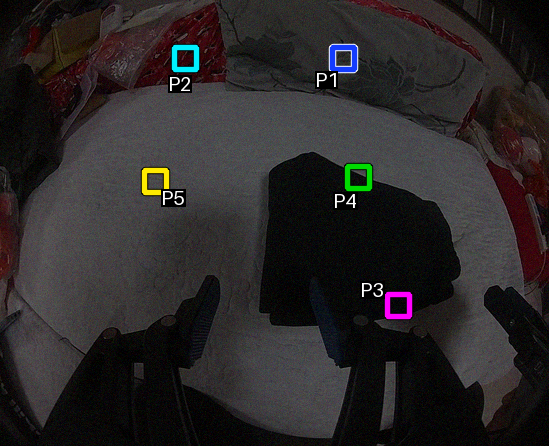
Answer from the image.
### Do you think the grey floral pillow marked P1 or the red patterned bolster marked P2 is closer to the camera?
grey floral pillow

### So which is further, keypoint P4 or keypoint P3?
keypoint P4

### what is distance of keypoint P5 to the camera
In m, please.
0.222

